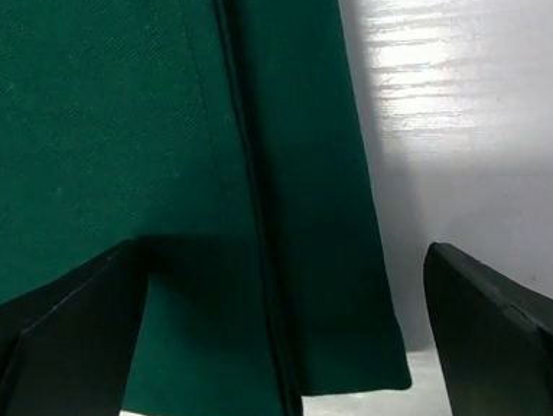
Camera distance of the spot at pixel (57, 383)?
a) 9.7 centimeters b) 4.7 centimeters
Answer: a) 9.7 centimeters
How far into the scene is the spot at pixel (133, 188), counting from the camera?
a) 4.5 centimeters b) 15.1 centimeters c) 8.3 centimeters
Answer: b) 15.1 centimeters
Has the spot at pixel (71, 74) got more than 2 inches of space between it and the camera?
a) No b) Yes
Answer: b) Yes
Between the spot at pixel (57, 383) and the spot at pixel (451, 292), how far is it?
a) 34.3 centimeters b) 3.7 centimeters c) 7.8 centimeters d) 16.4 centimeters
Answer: c) 7.8 centimeters
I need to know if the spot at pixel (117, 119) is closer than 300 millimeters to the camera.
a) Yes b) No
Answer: a) Yes
